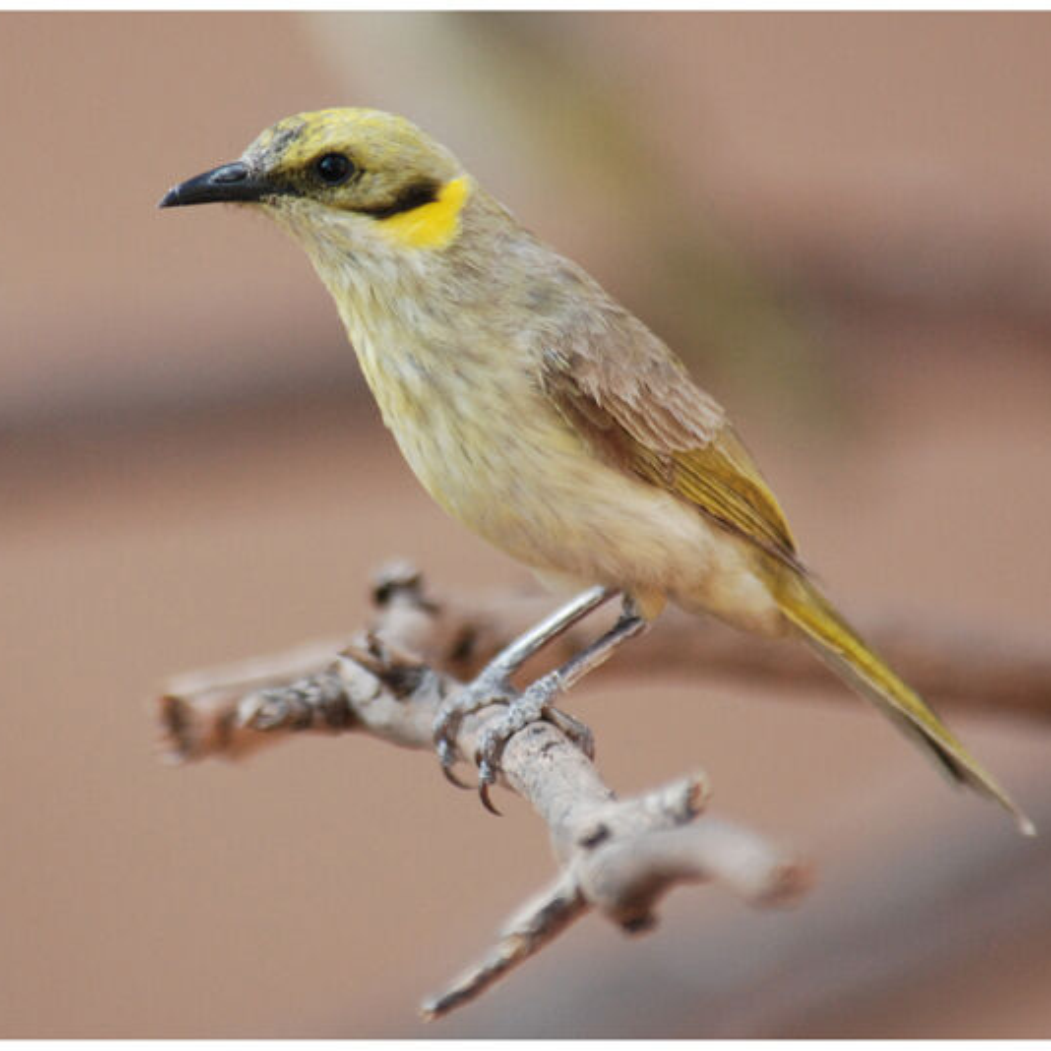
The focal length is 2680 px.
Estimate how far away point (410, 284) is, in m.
0.382
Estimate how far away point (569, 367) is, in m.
0.393
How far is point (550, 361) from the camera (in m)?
0.391
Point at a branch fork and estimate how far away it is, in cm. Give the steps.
Location: (534, 764)
Edge pixels: (185, 676), (788, 900)
Apparent size = √((788 - 185)² + (900 - 676)²) = 643 px
Real size ≈ 8.6 cm
Depth = focal length · real size / apparent size = 2680 · 8.6 / 643 = 35.8 cm
